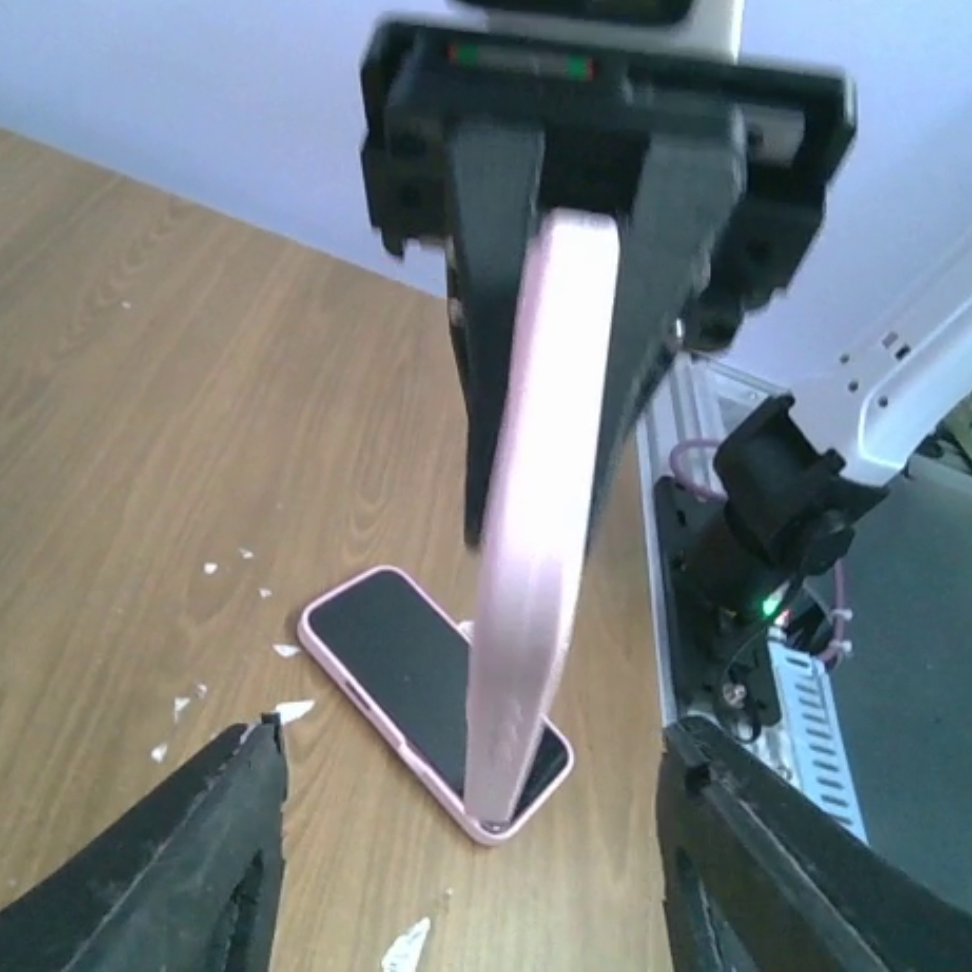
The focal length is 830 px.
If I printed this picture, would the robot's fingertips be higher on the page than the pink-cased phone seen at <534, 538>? no
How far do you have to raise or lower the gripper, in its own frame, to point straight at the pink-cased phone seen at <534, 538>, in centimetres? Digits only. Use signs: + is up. 2.3
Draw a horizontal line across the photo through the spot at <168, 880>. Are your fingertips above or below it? above
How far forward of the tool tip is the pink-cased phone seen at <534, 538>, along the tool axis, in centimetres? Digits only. 1.3
